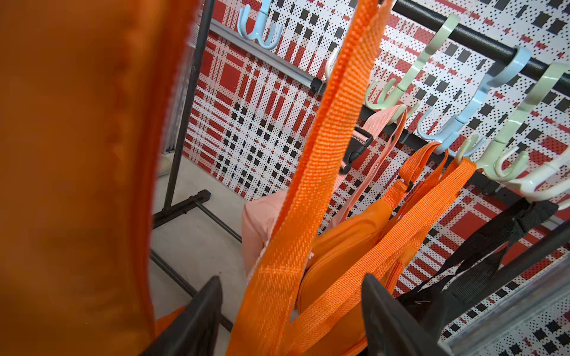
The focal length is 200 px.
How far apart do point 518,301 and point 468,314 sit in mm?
124

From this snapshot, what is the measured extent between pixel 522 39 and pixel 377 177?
0.40m

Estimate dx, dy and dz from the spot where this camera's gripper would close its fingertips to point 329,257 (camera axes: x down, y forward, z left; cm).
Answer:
(7.5, 23.1, -6.8)

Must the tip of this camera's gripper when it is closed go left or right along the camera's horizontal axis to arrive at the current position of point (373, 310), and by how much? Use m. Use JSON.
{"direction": "right", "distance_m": 0.030}

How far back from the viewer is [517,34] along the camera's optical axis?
1.389 feet

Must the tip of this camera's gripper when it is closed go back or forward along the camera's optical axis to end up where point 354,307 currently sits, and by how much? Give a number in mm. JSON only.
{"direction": "back", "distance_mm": 19}

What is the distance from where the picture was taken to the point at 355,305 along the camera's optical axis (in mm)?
75

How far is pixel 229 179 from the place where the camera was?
804mm

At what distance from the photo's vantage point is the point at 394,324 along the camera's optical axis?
0.200 feet

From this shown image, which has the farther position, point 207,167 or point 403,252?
point 207,167

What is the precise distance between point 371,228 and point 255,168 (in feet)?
1.66

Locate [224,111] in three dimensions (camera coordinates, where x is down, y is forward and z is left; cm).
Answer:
(-21.5, 72.3, 22.6)

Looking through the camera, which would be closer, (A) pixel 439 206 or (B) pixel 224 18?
(A) pixel 439 206

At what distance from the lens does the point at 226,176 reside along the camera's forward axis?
80.6cm

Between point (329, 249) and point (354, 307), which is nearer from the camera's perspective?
point (354, 307)

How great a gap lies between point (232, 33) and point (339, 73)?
68.2 centimetres

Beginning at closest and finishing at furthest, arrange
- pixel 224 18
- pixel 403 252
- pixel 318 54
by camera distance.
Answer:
1. pixel 403 252
2. pixel 318 54
3. pixel 224 18

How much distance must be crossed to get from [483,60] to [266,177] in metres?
0.65

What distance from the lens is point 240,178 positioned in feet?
2.58

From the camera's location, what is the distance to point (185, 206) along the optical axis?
0.58 meters

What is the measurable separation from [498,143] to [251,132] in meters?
0.62

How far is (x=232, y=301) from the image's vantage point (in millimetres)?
440

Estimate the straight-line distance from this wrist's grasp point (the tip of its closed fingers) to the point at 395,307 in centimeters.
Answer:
4.7

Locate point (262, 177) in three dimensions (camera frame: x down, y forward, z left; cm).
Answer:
(0.7, 75.1, 9.1)

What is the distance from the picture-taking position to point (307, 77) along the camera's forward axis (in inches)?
22.19

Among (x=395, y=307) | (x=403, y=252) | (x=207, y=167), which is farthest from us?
(x=207, y=167)

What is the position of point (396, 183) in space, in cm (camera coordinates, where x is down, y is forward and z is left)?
(1.2, 32.6, -17.9)
